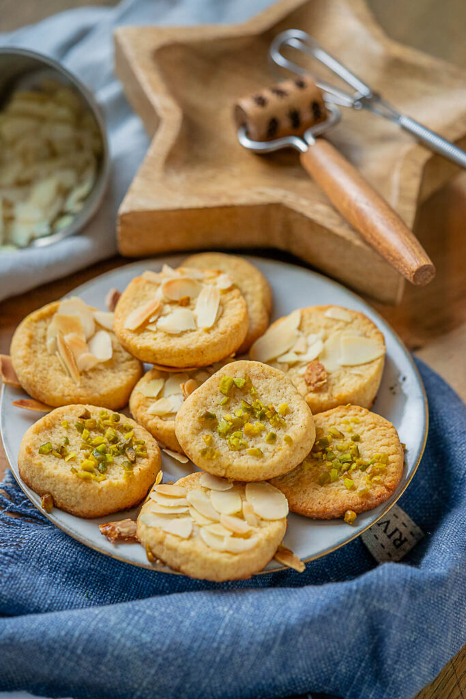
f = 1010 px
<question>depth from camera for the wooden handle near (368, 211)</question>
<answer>Maybe 46.4cm.</answer>
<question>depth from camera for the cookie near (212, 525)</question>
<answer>Maybe 37.5cm.</answer>
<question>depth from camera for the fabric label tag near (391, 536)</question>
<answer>Maybe 41.9cm.</answer>
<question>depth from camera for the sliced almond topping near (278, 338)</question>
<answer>Maybe 44.4cm.</answer>
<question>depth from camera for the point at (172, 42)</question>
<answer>Maybe 57.5cm.</answer>
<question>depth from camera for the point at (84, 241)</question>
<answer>Maybe 51.9cm.</answer>
